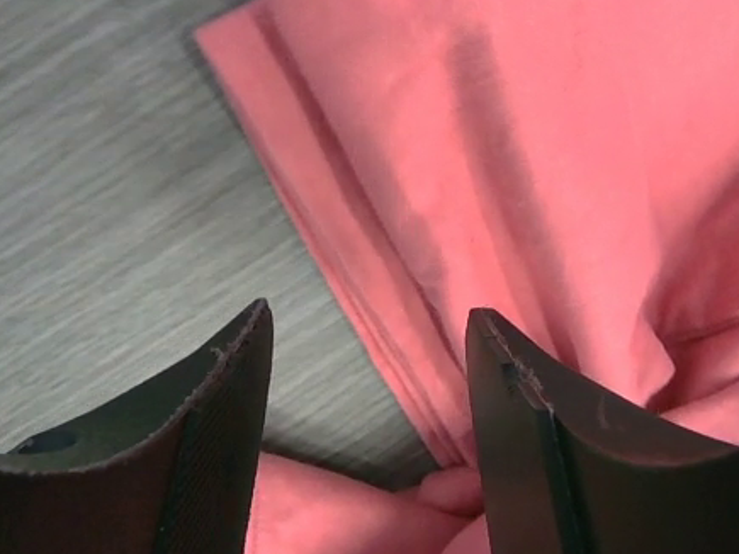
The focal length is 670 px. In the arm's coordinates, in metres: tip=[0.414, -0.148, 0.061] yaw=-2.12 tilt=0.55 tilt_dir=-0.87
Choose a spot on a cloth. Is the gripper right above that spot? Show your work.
Cloth: at (597, 92)
Spot straight below the gripper: (346, 247)
Error right in the picture: about 0.068 m
Error up in the picture: about 0.042 m
Picture right, in the arm's axes = (cos(yaw), sin(yaw)) = (cos(-2.12), sin(-2.12)) = (-0.522, -0.853)
Picture up, in the arm's axes = (-sin(yaw), cos(yaw)) = (0.853, -0.522)
Move = error right * picture right + error up * picture up = 0.068 * (-0.522, -0.853) + 0.042 * (0.853, -0.522) = (0.000, -0.080) m
New position = tip + move = (0.414, -0.148) + (0.000, -0.080) = (0.414, -0.228) m
Distance to move = sqrt(0.000^2 + (-0.080)^2) = 0.080 m
Lined up (within 0.02 m)? 0.080 >= 0.02, so no
